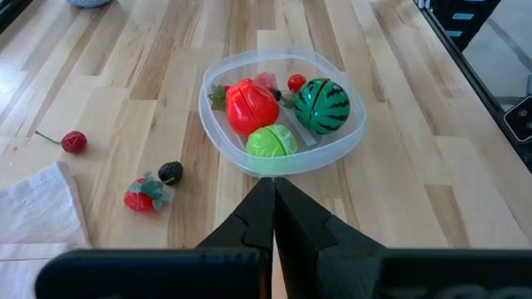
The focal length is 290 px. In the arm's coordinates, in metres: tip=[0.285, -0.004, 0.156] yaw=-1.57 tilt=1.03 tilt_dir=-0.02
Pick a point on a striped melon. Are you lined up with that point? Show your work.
Striped melon: at (322, 106)
Going straight down, the gripper lands at: (258, 292)
Error right in the picture ≈ 0.067 m
Error up in the picture ≈ 0.163 m
Picture right, in the arm's axes = (cos(yaw), sin(yaw)) = (cos(-1.57), sin(-1.57)) = (0.001, -1.000)
Picture up, in the arm's axes = (-sin(yaw), cos(yaw)) = (1.000, 0.001)
Move = error right × picture right + error up × picture up = 0.067 × (0.001, -1.000) + 0.163 × (1.000, 0.001) = (0.163, -0.067) m
Goal = tip + move = (0.285, -0.004) + (0.163, -0.067) = (0.448, -0.071) m
Length of the move = √(0.163² + (-0.067)²) = 0.176 m
Lined up (within 0.02 m)? 0.176 ≥ 0.02, so no
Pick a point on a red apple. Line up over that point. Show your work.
Red apple: at (251, 106)
Going straight down, the gripper lands at: (258, 292)
Error right in the picture ≈ -0.007 m
Error up in the picture ≈ 0.169 m
Picture right, in the arm's axes = (cos(yaw), sin(yaw)) = (cos(-1.57), sin(-1.57)) = (0.001, -1.000)
Picture up, in the arm's axes = (-sin(yaw), cos(yaw)) = (1.000, 0.001)
Move = error right × picture right + error up × picture up = -0.007 × (0.001, -1.000) + 0.169 × (1.000, 0.001) = (0.169, 0.007) m
Goal = tip + move = (0.285, -0.004) + (0.169, 0.007) = (0.454, 0.003) m
Length of the move = √(0.169² + 0.007²) = 0.169 m
Already lined up (within 0.02 m)? 0.169 ≥ 0.02, so no
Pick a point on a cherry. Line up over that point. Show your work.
Cherry: at (74, 140)
Going straight down, the gripper lands at: (258, 292)
Error right in the picture ≈ -0.203 m
Error up in the picture ≈ 0.147 m
Picture right, in the arm's axes = (cos(yaw), sin(yaw)) = (cos(-1.57), sin(-1.57)) = (0.001, -1.000)
Picture up, in the arm's axes = (-sin(yaw), cos(yaw)) = (1.000, 0.001)
Move = error right × picture right + error up × picture up = -0.203 × (0.001, -1.000) + 0.147 × (1.000, 0.001) = (0.147, 0.203) m
Goal = tip + move = (0.285, -0.004) + (0.147, 0.203) = (0.432, 0.199) m
Length of the move = √(0.147² + 0.203²) = 0.251 m
Already lined up (within 0.02 m)? 0.251 ≥ 0.02, so no
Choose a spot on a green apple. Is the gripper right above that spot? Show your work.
Green apple: at (272, 142)
Going straight down, the gripper lands at: (258, 292)
Error right in the picture ≈ 0.014 m
Error up in the picture ≈ 0.124 m
Picture right, in the arm's axes = (cos(yaw), sin(yaw)) = (cos(-1.57), sin(-1.57)) = (0.001, -1.000)
Picture up, in the arm's axes = (-sin(yaw), cos(yaw)) = (1.000, 0.001)
Move = error right × picture right + error up × picture up = 0.014 × (0.001, -1.000) + 0.124 × (1.000, 0.001) = (0.124, -0.014) m
Goal = tip + move = (0.285, -0.004) + (0.124, -0.014) = (0.409, -0.018) m
Length of the move = √(0.124² + (-0.014)²) = 0.125 m
Lined up (within 0.02 m)? 0.125 ≥ 0.02, so no
